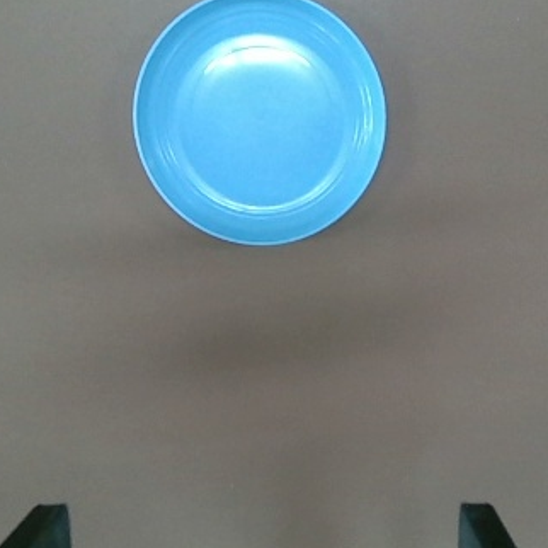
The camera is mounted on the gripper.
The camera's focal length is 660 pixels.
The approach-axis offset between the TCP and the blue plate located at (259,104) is 15.0 inches.
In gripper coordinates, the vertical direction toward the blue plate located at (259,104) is up.
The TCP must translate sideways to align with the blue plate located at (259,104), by 1.2 inches left.
